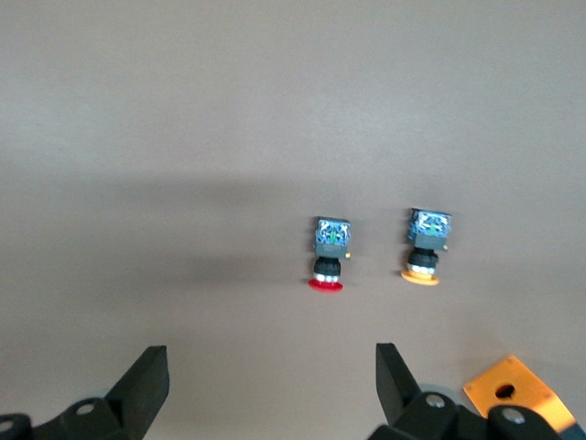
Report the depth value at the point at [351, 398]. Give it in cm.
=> 42.6 cm
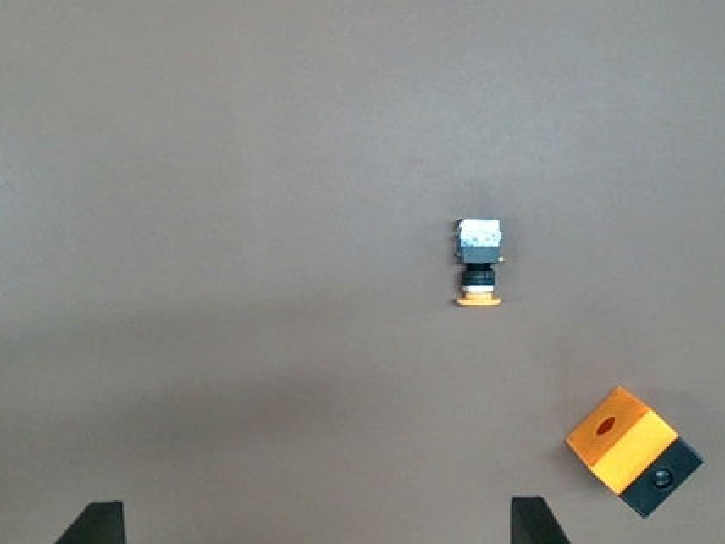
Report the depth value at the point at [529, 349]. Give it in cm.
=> 60.5 cm
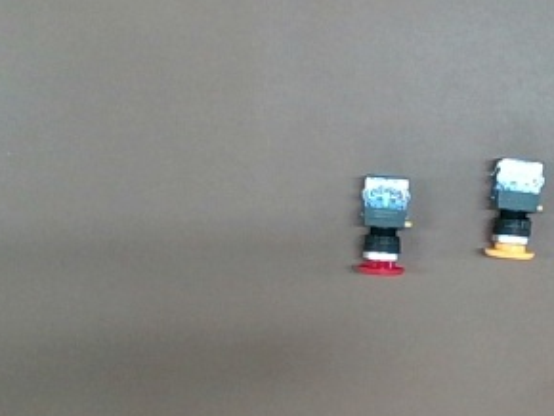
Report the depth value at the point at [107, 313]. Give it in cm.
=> 63.0 cm
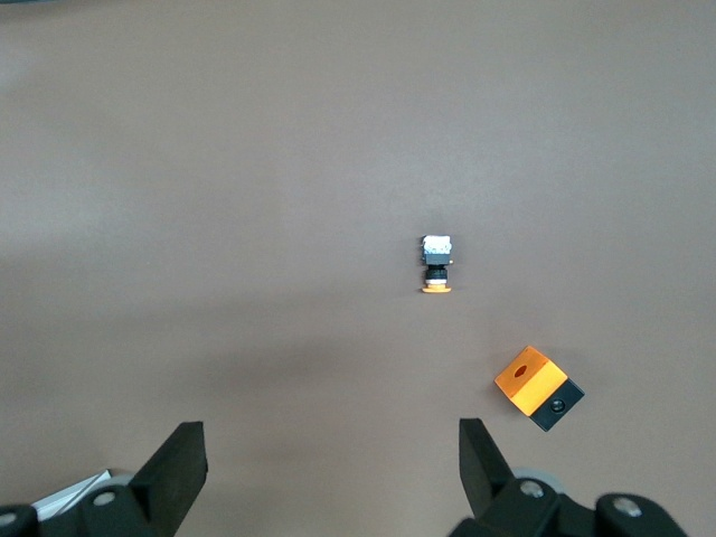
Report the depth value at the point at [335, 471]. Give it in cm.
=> 63.6 cm
